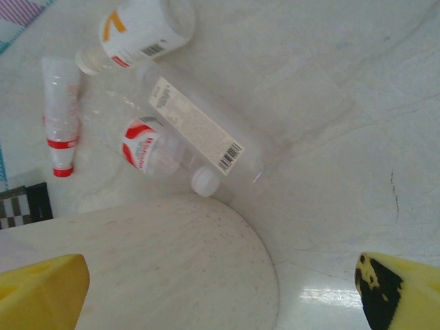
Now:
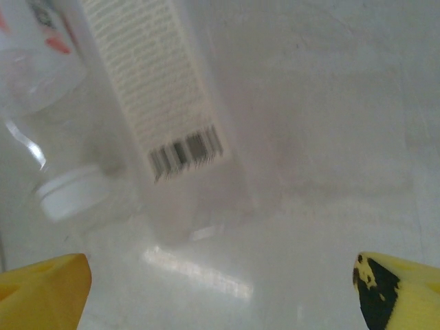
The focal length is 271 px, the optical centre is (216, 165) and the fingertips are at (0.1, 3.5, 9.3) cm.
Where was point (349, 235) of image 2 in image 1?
[340, 146]
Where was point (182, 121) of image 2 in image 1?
[223, 147]
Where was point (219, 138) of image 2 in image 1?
[239, 145]
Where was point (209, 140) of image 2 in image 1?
[235, 147]
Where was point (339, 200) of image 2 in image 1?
[324, 131]
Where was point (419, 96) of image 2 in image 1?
[328, 61]
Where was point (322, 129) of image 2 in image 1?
[295, 104]
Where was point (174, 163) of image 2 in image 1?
[228, 163]
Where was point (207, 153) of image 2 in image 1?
[236, 153]
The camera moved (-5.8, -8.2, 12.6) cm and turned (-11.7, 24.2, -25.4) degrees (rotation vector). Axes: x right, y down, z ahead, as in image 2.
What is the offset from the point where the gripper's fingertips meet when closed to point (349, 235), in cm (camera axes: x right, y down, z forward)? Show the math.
In image 1: (340, 146)
Lens distortion: small
Without the rotation = (340, 146) rotated by (11.7, -24.2, 25.4) degrees = (230, 122)
Shift in x = 230 - 349 = -119 px
Pixels from centre = 230 - 216 = 14 px
Depth = (focal length × move right - pixels from centre × move ahead) / shift = (271 × (-5.8) - 14 × 12.6) / (-119) = (-1571.8 - 176.4) / (-119) = -1748.2 / (-119) = 14.7 cm
Right of the camera = (x - centre x) × depth / focal length = (349 - 216) × 14.7 / 271 = 7.2 cm
Down from the camera = (y - centre y) × depth / focal length = (235 - 165) × 14.7 / 271 = 3.8 cm
Offset = (right, down, depth) - fingertips = (7.2, 3.8, 14.7) - (0.1, 3.5, 9.3) = (7.1, 0.3, 5.4) cm
Between the fingers? no
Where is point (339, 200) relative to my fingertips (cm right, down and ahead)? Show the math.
In image 1: (324, 131)
Lens distortion: small
Without the rotation = (324, 131) rotated by (11.7, -24.2, 25.4) degrees = (225, 102)
Shift in x = 225 - 339 = -114 px
Pixels from centre = 225 - 216 = 9 px
Depth = (focal length × move right - pixels from centre × move ahead) / shift = (271 × (-5.8) - 9 × 12.6) / (-114) = (-1571.8 - 113.4) / (-114) = -1685.2 / (-114) = 14.8 cm
Right of the camera = (x - centre x) × depth / focal length = (339 - 216) × 14.8 / 271 = 6.7 cm
Down from the camera = (y - centre y) × depth / focal length = (200 - 165) × 14.8 / 271 = 1.9 cm
Offset = (right, down, depth) - fingertips = (6.7, 1.9, 14.8) - (0.1, 3.5, 9.3) = (6.6, -1.6, 5.5) cm
Between the fingers? no
